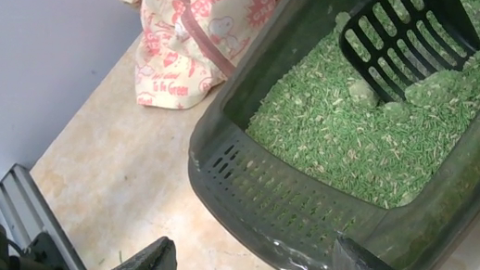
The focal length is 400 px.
1. In this picture, the litter box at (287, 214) is left of the gripper or right?
right
2. Is the gripper more to the left than the black slotted scoop is?
yes
3. Along the tool's pointing axis, how far past the tip is the black slotted scoop? No need to be exact.
10 in
4. How much farther forward along the tool axis is the litter box than the fingertips? No need to be exact.
4 in
